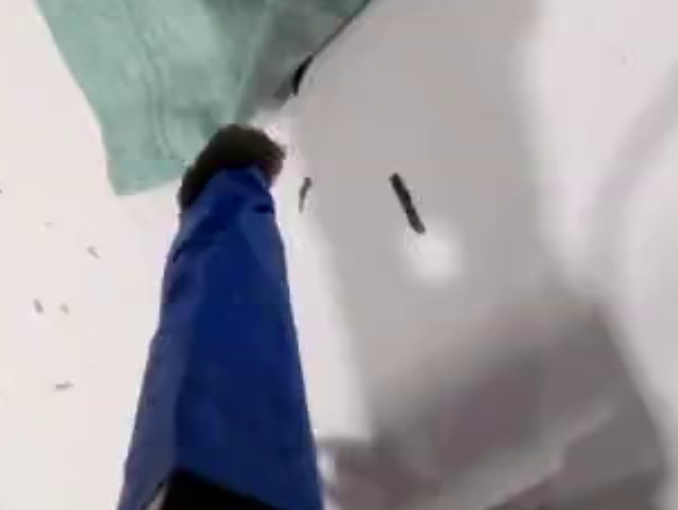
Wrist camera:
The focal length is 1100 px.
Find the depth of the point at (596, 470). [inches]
10.9 in
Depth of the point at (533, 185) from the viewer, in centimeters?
25.7 cm
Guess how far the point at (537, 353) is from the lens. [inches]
10.7 in
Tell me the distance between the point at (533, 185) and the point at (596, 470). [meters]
0.072 m
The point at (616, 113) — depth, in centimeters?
24.7 cm
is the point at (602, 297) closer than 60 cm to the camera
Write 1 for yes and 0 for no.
1
